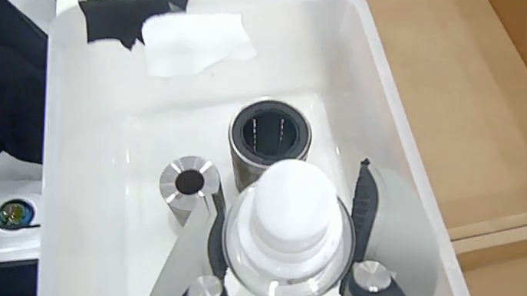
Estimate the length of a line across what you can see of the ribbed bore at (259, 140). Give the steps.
Physical span ~ 5.1 cm
Edge pixels: (231, 154), (304, 118)
Span in the image = sqrt((304 - 231)**2 + (154 - 118)**2) = 81 px
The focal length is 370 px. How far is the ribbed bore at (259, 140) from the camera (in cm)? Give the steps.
Distance from the camera = focal length * physical span / span in the image = 370 * 5.1 / 81 = 23.3 cm
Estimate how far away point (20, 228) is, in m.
0.459
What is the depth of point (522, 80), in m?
0.351
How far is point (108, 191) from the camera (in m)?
0.266
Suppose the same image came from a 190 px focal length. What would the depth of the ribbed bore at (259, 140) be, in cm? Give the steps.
Distance from the camera = focal length * physical span / span in the image = 190 * 5.1 / 81 = 12.0 cm
